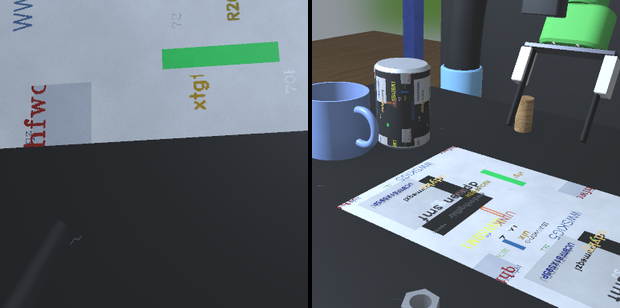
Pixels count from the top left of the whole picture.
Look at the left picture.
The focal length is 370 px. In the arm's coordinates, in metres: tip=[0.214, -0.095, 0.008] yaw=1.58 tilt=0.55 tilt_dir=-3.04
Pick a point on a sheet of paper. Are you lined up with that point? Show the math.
Sheet of paper: at (188, 39)
Going straight down, the gripper lands at: (207, 224)
Gap right in the image ≈ -0.012 m
Gap up in the image ≈ 0.093 m
Image right, in the arm's axes = (cos(yaw), sin(yaw)) = (cos(1.58), sin(1.58)) = (-0.009, 1.000)
Image up, in the arm's axes = (-sin(yaw), cos(yaw)) = (-1.000, -0.009)
Move = gap right * image right + gap up * image up = -0.012 * (-0.009, 1.000) + 0.093 * (-1.000, -0.009) = (-0.093, -0.013) m
Goal = tip + move = (0.214, -0.095) + (-0.093, -0.013) = (0.121, -0.108) m
Distance to move = sqrt((-0.093)^2 + (-0.013)^2) = 0.094 m
Lined up (within 0.02 m)? 0.094 >= 0.02, so no
